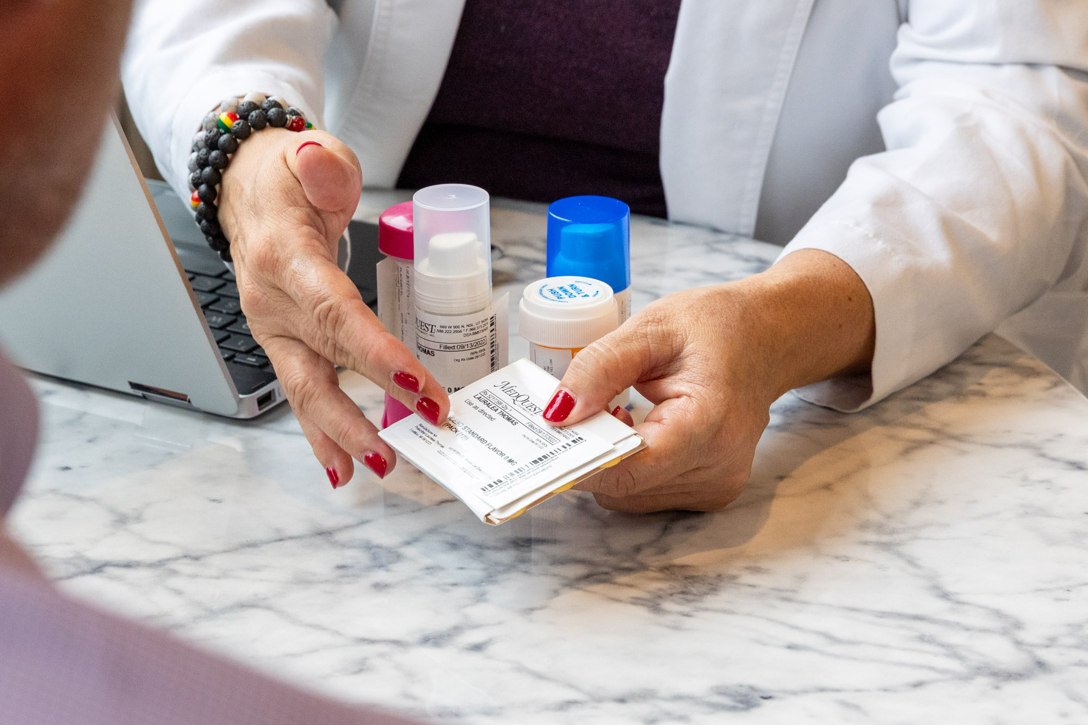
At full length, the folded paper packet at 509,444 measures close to one hundred five millimetres.
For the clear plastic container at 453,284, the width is thirty-two millimetres.
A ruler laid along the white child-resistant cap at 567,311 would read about forty-four millimetres.
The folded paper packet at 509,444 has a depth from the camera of five hundred forty-eight millimetres.
